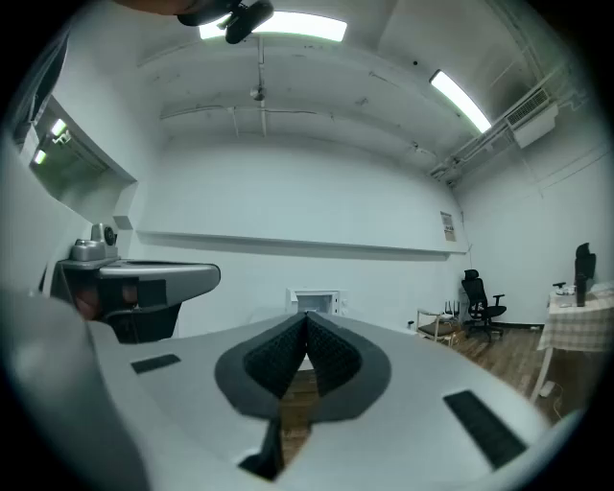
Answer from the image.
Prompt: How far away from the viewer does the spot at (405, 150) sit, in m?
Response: 1.780 m

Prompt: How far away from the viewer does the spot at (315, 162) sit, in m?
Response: 1.688 m

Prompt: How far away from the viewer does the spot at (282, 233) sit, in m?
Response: 1.433 m

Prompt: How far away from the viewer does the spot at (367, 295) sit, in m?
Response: 1.579 m

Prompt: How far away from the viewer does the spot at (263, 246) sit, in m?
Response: 1.517 m

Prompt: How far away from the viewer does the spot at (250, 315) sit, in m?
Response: 1.346 m

